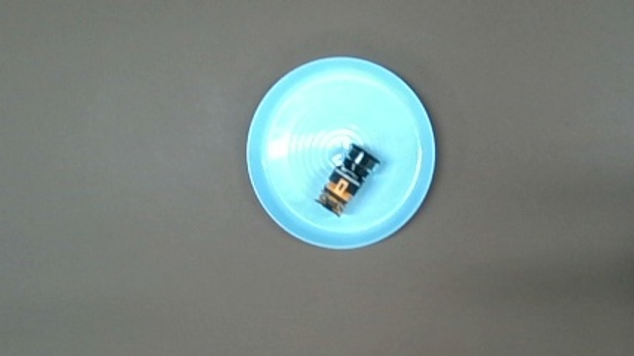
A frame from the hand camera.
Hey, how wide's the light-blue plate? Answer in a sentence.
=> The real width of the light-blue plate is roughly 184 millimeters.
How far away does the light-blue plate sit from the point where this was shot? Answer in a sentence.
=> The image puts the light-blue plate at a depth of 568 millimeters.
